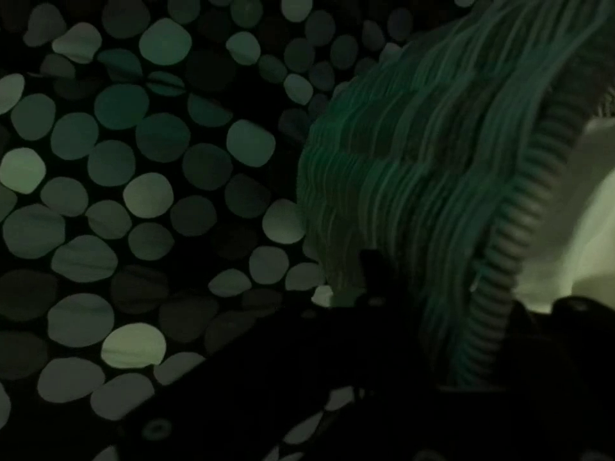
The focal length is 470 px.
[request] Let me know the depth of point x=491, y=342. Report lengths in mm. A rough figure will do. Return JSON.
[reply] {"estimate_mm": 101}
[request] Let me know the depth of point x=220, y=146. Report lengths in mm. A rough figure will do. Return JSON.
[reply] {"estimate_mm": 421}
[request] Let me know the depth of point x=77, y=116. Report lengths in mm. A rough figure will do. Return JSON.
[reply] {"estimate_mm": 407}
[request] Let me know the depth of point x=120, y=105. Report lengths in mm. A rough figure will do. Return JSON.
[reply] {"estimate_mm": 407}
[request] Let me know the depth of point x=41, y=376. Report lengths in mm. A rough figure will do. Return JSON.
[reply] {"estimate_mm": 428}
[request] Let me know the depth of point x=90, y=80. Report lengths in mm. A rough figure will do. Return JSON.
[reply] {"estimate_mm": 415}
